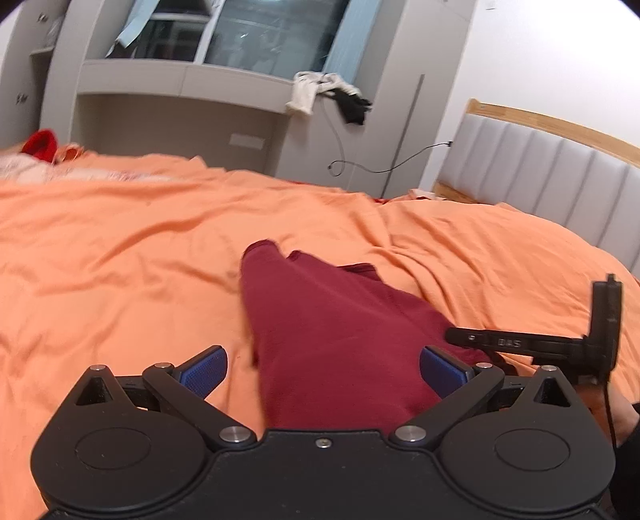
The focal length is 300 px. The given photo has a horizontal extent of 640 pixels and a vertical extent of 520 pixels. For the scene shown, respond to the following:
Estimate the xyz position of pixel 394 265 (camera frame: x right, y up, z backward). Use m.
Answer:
(0.102, 0.018, -0.455)

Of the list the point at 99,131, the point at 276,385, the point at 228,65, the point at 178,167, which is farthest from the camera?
the point at 228,65

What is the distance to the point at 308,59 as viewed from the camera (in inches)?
83.36

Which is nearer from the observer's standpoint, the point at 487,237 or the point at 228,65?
the point at 487,237

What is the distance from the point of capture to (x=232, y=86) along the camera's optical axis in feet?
4.58

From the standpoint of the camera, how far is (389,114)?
175.3 centimetres

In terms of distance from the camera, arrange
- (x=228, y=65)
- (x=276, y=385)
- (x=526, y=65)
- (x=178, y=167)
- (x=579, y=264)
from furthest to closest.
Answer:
(x=228, y=65)
(x=526, y=65)
(x=178, y=167)
(x=579, y=264)
(x=276, y=385)

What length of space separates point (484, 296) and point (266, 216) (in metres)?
0.40

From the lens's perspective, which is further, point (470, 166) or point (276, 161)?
point (276, 161)

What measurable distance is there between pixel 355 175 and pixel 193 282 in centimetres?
176.7

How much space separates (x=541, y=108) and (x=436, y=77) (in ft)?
2.80

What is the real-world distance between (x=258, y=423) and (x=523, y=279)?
529 mm

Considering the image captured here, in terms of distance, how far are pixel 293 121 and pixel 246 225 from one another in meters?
1.43

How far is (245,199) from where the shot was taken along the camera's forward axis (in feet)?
1.79

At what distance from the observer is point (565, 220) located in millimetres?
847

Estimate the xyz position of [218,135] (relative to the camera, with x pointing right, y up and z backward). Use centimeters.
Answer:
(-82.3, 107.1, -197.9)

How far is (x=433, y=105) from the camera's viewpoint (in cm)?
179.5

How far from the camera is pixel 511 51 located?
122.9cm

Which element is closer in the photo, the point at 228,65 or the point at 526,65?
the point at 526,65

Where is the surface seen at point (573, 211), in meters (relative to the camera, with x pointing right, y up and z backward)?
(0.912, 0.244, -0.812)

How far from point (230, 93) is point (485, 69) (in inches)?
65.51

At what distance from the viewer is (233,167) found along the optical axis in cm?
214.1

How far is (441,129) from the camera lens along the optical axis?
189.5cm
